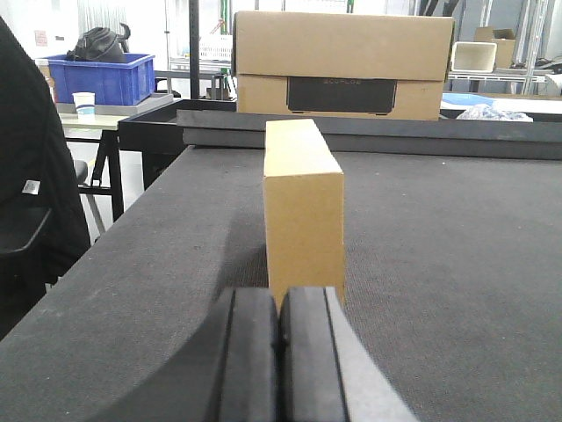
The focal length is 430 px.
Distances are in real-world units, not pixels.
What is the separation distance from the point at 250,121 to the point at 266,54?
148 mm

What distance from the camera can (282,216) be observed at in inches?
11.73

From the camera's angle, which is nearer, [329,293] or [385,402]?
[385,402]

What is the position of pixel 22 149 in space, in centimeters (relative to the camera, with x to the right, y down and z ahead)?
(-55.5, -9.7, 95.8)

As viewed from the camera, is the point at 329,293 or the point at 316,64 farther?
the point at 316,64

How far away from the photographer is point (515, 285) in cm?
45.4

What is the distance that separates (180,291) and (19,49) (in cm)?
81.8

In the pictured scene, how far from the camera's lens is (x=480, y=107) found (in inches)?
71.03

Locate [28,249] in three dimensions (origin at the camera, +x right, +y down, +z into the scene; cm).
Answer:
(-44.2, 10.2, 78.2)

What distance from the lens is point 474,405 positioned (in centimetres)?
29.9

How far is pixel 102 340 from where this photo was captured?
1.171 ft

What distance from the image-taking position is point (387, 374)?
325 millimetres

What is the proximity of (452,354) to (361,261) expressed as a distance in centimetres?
16.0

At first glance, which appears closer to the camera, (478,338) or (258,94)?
(478,338)

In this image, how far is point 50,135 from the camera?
3.326 feet

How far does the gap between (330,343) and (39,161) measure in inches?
41.97

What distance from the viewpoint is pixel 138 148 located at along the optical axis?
1.444 meters
